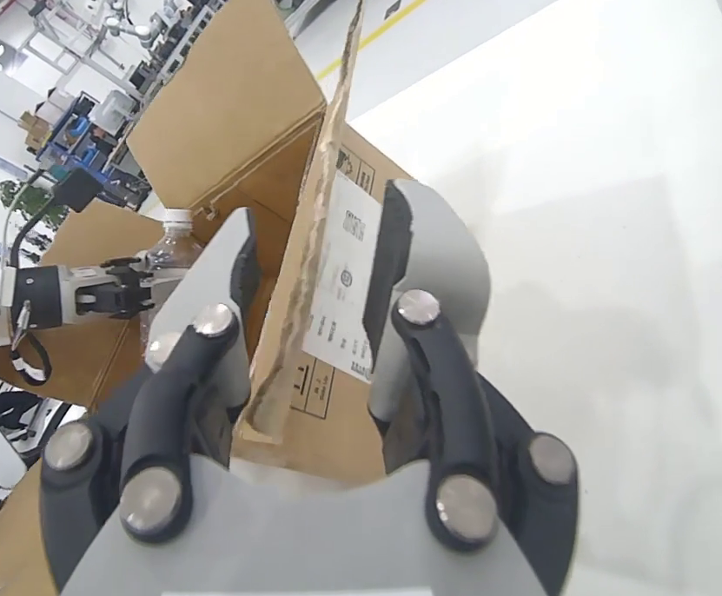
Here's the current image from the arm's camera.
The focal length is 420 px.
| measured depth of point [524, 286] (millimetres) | 317 |
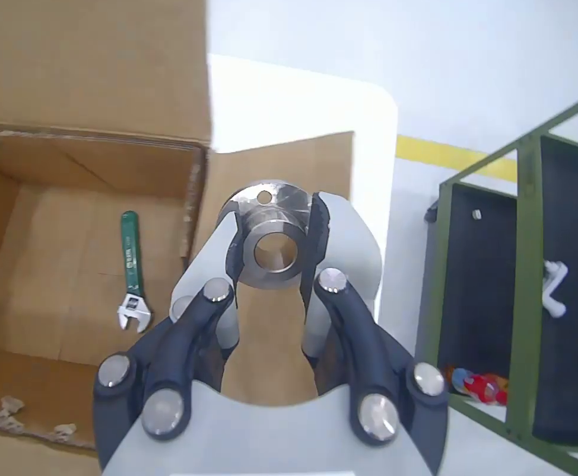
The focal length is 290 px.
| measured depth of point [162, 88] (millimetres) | 198 |
